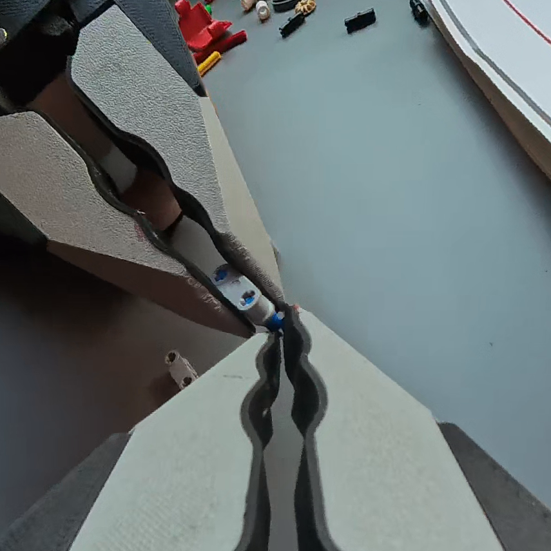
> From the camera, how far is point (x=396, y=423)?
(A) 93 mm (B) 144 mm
A
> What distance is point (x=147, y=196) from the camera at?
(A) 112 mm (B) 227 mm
B
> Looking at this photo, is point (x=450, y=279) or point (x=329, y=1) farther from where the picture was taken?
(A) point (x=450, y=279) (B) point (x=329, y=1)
B
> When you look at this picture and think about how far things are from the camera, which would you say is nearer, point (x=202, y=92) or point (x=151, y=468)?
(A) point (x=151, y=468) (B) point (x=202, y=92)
A
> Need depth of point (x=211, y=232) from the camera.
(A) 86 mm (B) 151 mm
B
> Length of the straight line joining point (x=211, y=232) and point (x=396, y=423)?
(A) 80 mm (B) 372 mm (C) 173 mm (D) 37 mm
A
